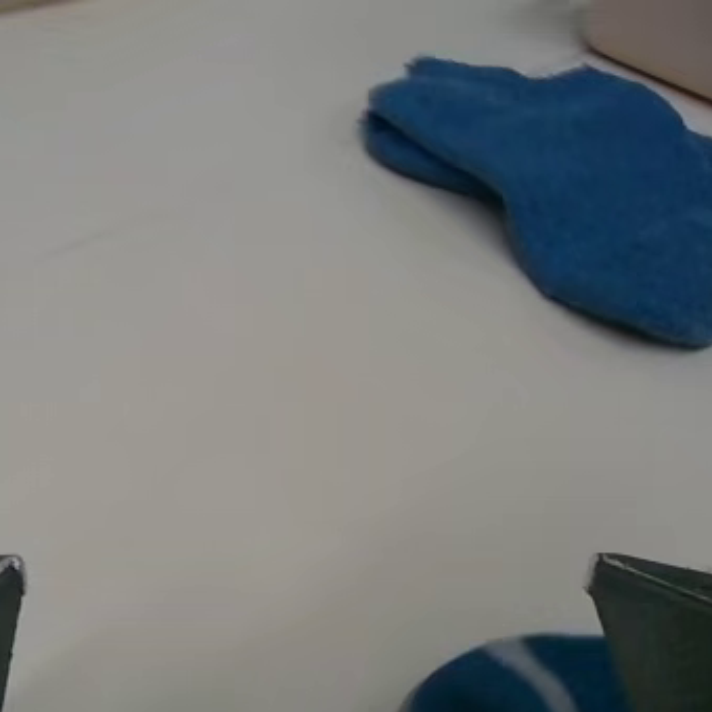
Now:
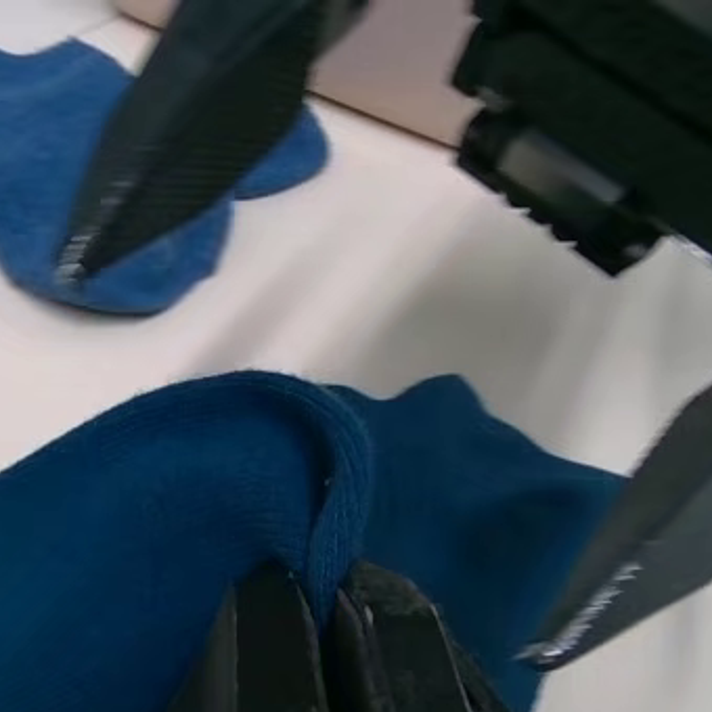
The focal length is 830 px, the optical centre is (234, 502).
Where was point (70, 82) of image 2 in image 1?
[600, 106]
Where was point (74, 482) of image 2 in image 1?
moved
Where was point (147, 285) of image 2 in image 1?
[704, 313]
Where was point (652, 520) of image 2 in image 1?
out of view
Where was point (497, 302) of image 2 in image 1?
out of view
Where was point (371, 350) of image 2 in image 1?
out of view
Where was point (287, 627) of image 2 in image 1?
on the gripper
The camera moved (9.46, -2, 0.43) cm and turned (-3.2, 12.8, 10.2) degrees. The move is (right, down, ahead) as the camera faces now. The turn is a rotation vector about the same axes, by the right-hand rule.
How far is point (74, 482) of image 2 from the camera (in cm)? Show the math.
Match in image 1: it moved, so can't triangulate
Estimated depth: about 10.5 cm
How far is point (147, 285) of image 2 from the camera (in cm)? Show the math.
Match in image 1: (704, 313)
Lens distortion: too large to triangulate
Estimated depth: about 25.0 cm
